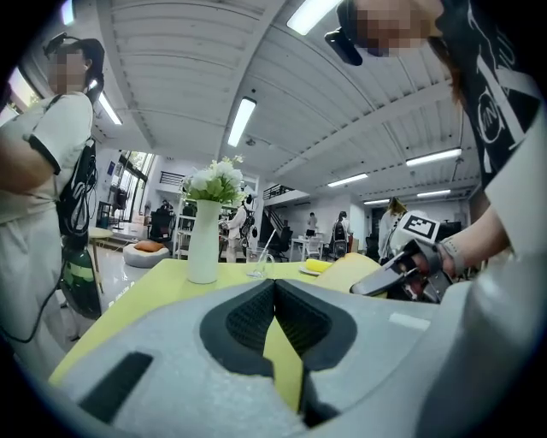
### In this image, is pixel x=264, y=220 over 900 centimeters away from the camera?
No.

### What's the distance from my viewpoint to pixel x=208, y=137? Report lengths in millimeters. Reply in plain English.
Pixel x=208, y=137 appears at a camera distance of 2550 millimeters.

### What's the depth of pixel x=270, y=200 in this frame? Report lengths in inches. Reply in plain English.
The camera sees pixel x=270, y=200 at a depth of 220.6 inches.

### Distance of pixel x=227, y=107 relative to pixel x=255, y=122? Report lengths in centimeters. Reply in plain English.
A straight line from pixel x=255, y=122 to pixel x=227, y=107 would be 68.0 centimeters long.

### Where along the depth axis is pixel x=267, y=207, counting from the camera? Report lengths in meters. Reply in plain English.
The camera is separated from pixel x=267, y=207 by 5.792 meters.

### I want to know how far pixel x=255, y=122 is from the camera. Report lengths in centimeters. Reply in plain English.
The range from the camera to pixel x=255, y=122 is 214.5 centimeters.

